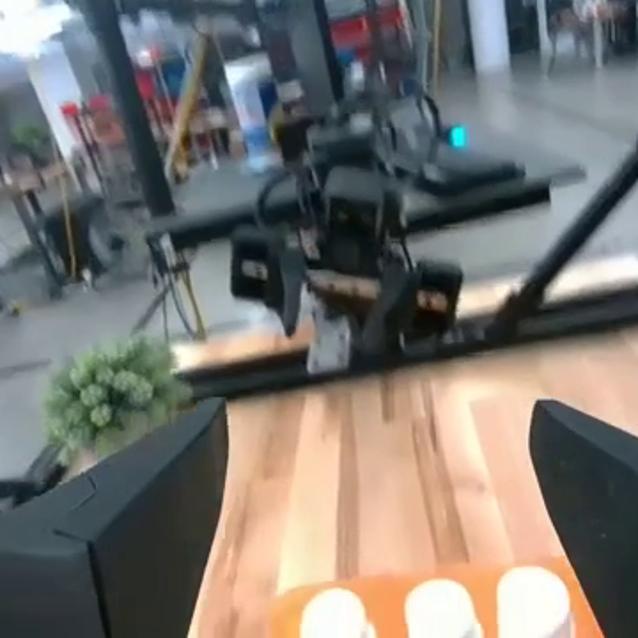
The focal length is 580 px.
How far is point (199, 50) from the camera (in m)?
1.320
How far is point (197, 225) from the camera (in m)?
1.085
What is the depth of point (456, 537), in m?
0.477
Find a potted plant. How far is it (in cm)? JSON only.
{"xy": [117, 390], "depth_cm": 57.5}
